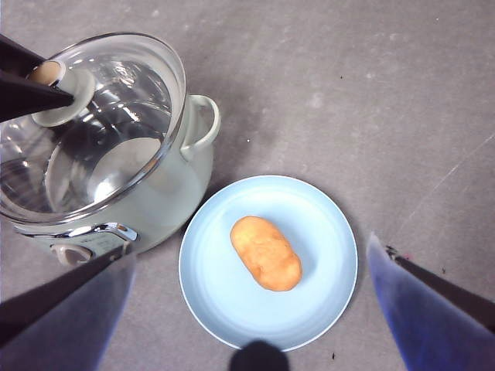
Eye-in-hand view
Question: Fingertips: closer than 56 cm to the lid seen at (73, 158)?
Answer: Yes

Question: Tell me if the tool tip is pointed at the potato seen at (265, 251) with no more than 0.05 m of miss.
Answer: No

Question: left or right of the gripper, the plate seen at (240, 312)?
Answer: That's left.

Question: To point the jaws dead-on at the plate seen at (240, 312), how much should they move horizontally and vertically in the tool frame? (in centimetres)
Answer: Go 1.4 cm left and 19.9 cm down.

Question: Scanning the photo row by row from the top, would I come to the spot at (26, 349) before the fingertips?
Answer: No.

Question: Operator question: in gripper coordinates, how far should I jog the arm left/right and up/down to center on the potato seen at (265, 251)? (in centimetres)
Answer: Go 1.3 cm right and 12.1 cm down.

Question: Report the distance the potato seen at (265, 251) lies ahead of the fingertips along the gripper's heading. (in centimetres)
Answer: 19.2 cm more.

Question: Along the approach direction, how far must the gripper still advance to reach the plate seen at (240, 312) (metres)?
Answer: Looks like 0.193 m.

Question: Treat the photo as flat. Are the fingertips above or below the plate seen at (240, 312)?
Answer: In the photo, the fingertips are above the plate seen at (240, 312).

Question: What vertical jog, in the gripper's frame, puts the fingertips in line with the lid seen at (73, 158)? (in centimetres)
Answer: Shift 6.5 cm down.

